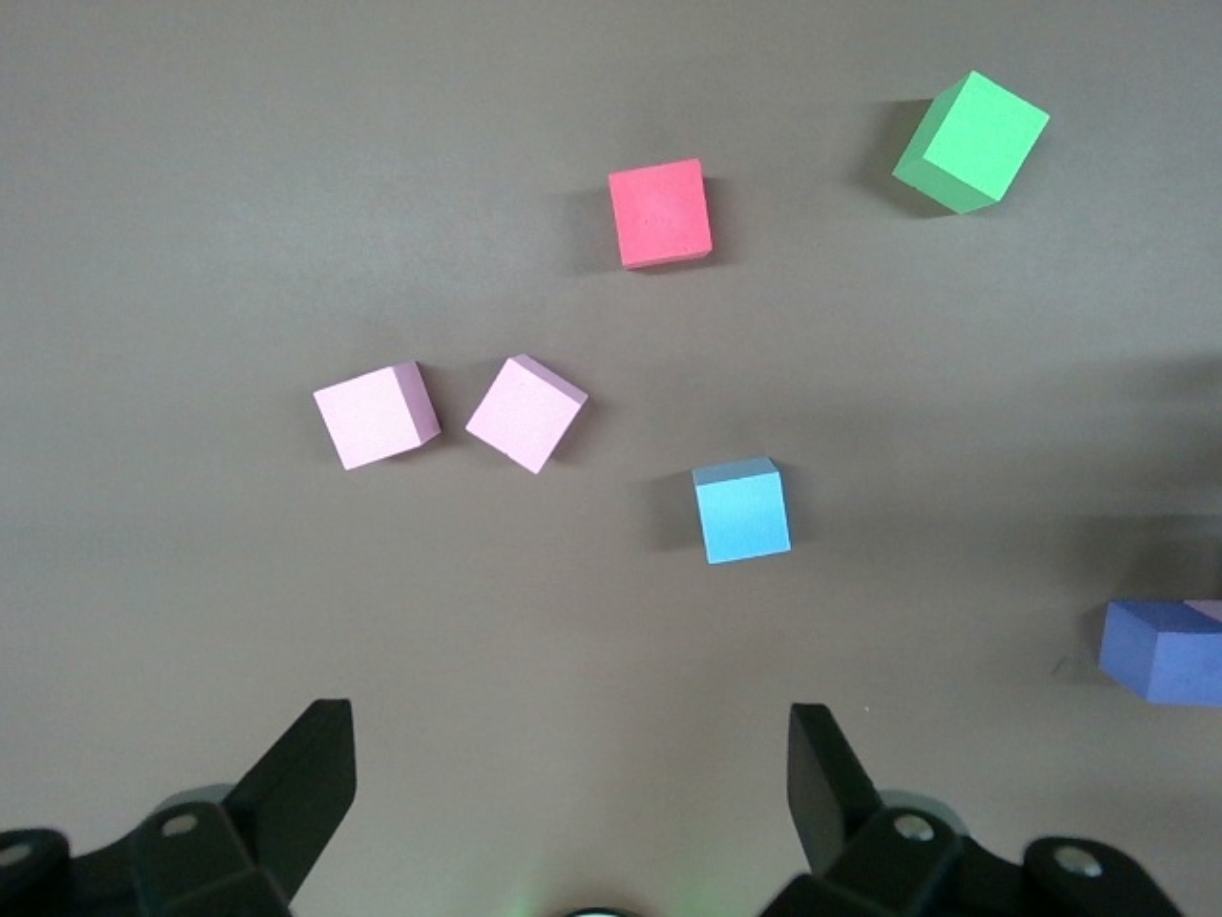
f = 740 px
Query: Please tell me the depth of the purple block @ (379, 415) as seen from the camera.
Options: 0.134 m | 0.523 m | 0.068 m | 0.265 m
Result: 0.523 m
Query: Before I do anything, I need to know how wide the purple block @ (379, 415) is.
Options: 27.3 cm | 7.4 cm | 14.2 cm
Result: 7.4 cm
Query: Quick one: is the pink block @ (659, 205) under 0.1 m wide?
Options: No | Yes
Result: Yes
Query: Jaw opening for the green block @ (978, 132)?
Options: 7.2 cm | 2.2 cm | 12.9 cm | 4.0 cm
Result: 7.2 cm
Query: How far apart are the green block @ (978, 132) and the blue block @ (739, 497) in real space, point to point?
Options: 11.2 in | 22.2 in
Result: 11.2 in
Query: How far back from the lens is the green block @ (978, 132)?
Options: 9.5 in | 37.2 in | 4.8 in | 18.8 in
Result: 18.8 in
